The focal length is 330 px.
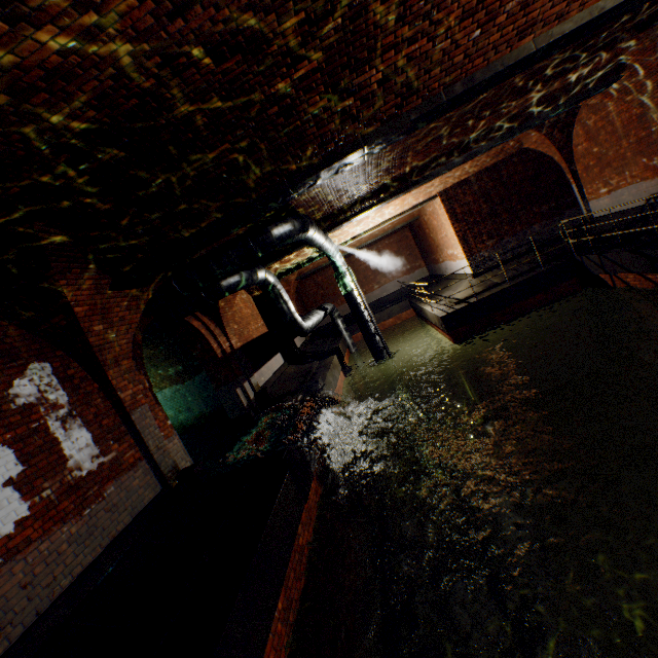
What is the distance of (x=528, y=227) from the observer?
45.2ft

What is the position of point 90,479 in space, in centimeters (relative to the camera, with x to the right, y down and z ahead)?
(-367, 232, 508)

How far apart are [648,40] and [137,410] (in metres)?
13.4

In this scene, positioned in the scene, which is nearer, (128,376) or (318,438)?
(128,376)

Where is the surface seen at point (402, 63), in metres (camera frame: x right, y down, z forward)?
(0.86, -3.11, 3.85)

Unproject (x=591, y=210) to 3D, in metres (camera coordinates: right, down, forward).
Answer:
(10.52, -4.76, 13.18)

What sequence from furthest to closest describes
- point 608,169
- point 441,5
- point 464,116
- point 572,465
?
1. point 608,169
2. point 572,465
3. point 464,116
4. point 441,5

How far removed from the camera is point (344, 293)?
584 inches

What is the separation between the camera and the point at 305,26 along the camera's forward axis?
287 cm

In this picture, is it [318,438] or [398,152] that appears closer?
[398,152]

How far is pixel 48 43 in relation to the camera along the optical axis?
6.62ft

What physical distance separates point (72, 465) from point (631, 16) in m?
12.5

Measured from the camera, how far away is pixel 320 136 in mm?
4426

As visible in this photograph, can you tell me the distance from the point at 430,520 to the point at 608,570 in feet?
13.9

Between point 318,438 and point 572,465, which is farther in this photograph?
point 572,465

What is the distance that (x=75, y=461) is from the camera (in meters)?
4.99

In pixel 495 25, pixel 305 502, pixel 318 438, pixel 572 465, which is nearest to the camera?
pixel 495 25

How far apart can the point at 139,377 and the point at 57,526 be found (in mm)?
2826

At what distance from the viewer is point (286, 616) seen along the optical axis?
4398 millimetres

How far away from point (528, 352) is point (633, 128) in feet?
24.9

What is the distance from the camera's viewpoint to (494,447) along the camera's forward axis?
11.8 m

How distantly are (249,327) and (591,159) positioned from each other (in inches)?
564

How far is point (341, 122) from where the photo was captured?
436 cm
